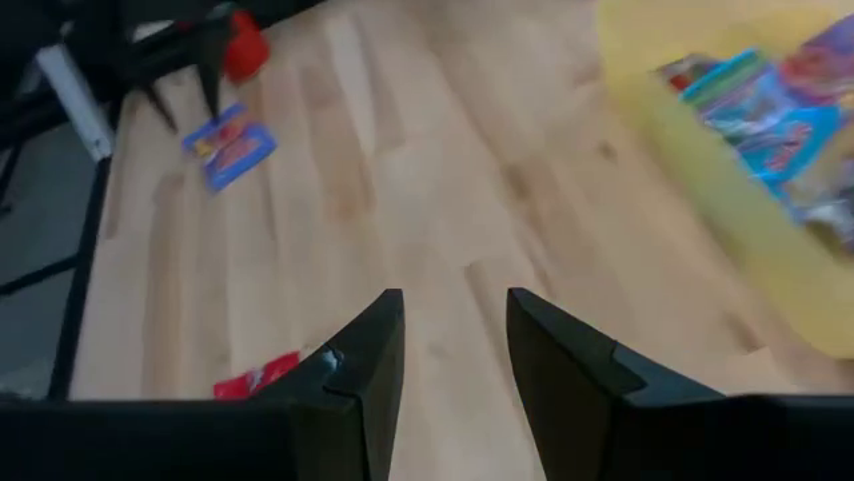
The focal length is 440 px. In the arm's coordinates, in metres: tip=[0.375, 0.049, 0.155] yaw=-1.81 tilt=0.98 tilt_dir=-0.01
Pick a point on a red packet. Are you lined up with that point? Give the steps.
Red packet: pixel (235, 386)
Going straight down, the gripper lands at: (538, 425)
Offset right in the image ≈ -0.194 m
Offset up in the image ≈ 0.033 m
Image right, in the arm's axes = (cos(yaw), sin(yaw)) = (cos(-1.81), sin(-1.81)) = (-0.237, -0.972)
Image up, in the arm's axes = (-sin(yaw), cos(yaw)) = (0.972, -0.237)
Move = offset right × image right + offset up × image up = -0.194 × (-0.237, -0.972) + 0.033 × (0.972, -0.237) = (0.078, 0.181) m
Goal = tip + move = (0.375, 0.049) + (0.078, 0.181) = (0.453, 0.230) m
Length of the move = √(0.078² + 0.181²) = 0.197 m
Lined up (within 0.02 m)? 0.197 ≥ 0.02, so no
